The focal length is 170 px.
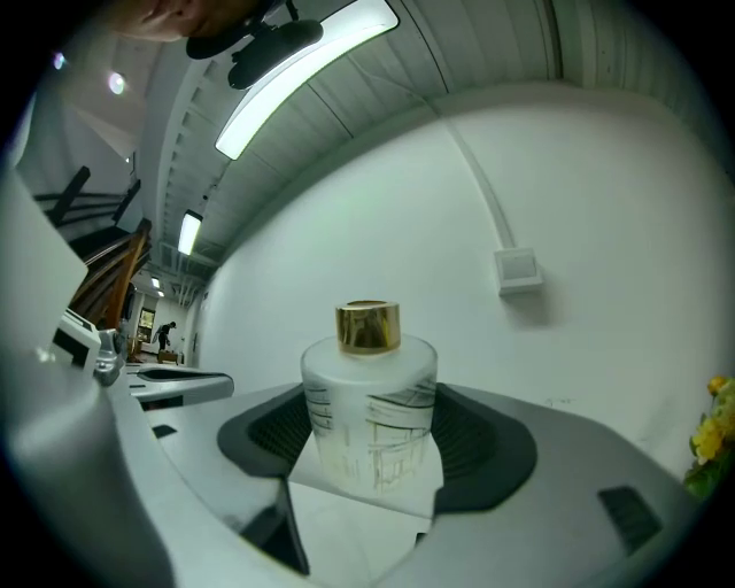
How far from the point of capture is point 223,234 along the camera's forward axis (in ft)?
5.415

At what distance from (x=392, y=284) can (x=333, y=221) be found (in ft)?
1.517

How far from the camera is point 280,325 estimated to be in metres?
0.723

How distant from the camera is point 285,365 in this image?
2.081 feet

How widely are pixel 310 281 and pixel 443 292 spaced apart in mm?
520

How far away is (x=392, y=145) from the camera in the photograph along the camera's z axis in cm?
73.0

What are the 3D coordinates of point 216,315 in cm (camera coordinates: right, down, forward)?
(-160.3, 21.1, 143.6)

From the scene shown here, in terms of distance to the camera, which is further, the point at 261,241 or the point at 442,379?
the point at 261,241

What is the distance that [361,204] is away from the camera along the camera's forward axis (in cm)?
68.0

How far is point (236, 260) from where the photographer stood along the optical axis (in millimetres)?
1507

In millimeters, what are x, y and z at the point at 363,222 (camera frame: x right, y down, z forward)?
(-31, -281, 639)

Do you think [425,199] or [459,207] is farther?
[425,199]

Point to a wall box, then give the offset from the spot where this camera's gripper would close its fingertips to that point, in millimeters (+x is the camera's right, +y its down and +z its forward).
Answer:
(520,270), offset (317, -104, 187)

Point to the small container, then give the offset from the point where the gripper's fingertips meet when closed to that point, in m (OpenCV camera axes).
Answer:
(371, 402), offset (0.007, -0.013, -0.049)

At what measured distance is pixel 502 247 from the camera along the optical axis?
1.181 feet

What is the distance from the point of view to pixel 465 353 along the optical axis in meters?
0.344

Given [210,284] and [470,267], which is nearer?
[470,267]

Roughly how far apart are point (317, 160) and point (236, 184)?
2.494 feet

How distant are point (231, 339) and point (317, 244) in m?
0.985
